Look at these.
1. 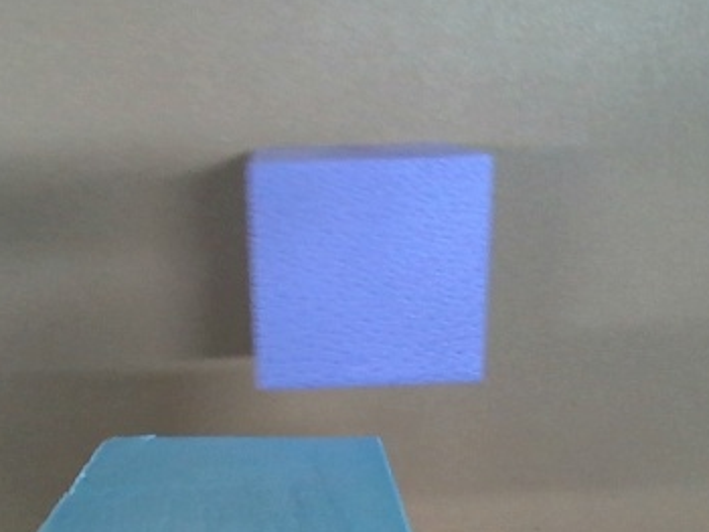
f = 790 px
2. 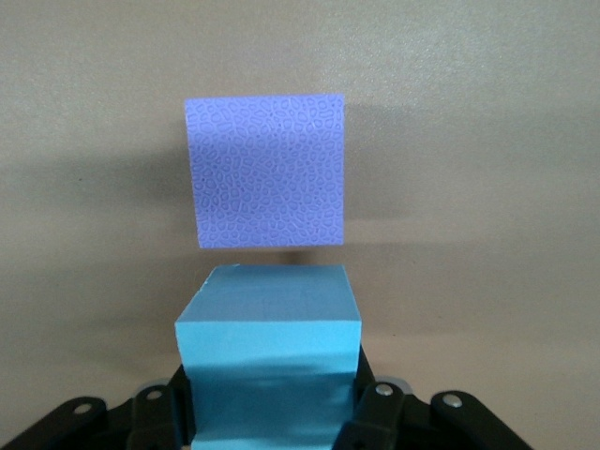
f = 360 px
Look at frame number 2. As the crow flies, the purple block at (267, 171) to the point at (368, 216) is 8.8 cm.
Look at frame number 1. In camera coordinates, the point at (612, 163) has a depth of 26.0 cm.
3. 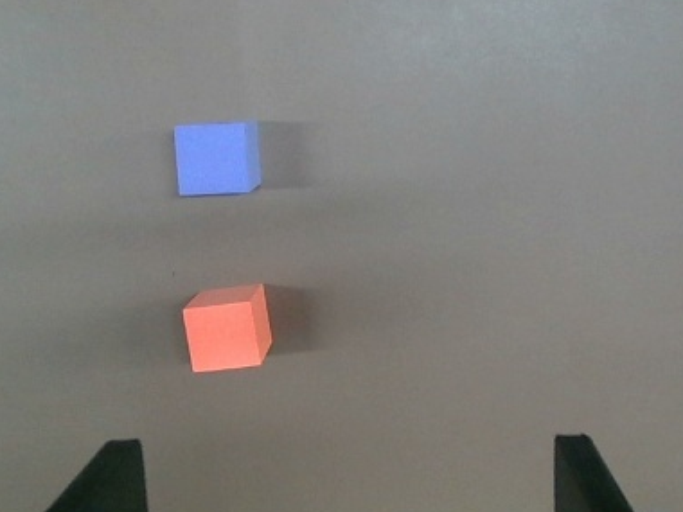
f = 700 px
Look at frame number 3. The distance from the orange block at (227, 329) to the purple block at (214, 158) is 15.3 cm.
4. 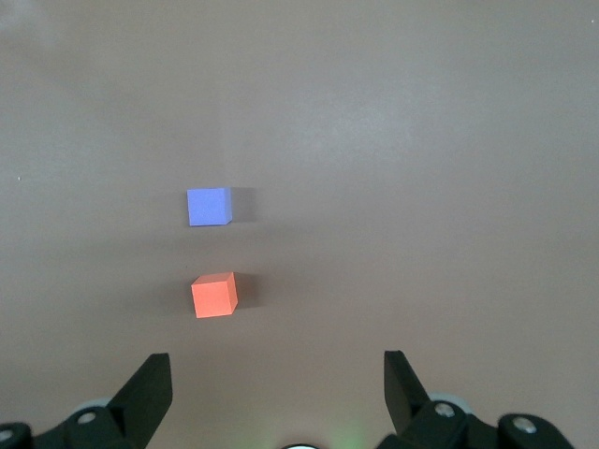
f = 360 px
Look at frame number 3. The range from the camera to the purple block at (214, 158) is 59.9 cm.
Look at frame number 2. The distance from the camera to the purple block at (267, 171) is 13.6 cm.
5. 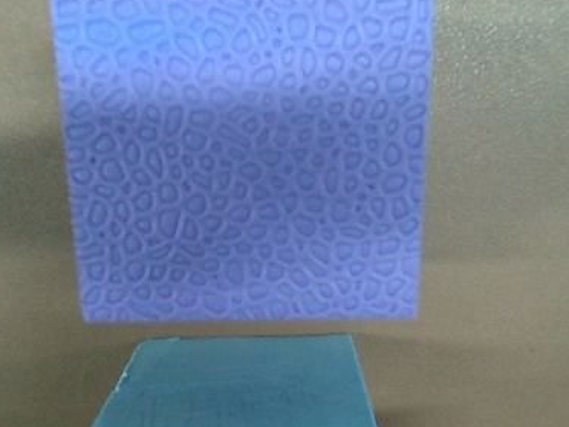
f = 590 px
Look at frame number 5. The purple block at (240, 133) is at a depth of 9.6 cm.
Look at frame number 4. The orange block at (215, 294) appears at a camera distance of 62.0 cm.
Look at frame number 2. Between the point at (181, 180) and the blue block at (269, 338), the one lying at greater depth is the point at (181, 180).
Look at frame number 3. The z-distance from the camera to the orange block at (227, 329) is 63.9 cm.
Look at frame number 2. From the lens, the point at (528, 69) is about 18.4 cm away.
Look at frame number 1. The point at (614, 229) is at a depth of 26.5 cm.
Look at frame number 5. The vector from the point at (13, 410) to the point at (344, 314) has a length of 12.0 cm.
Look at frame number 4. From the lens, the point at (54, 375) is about 71.4 cm away.
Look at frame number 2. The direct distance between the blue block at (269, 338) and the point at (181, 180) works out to 11.8 cm.
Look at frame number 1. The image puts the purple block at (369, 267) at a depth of 19.6 cm.
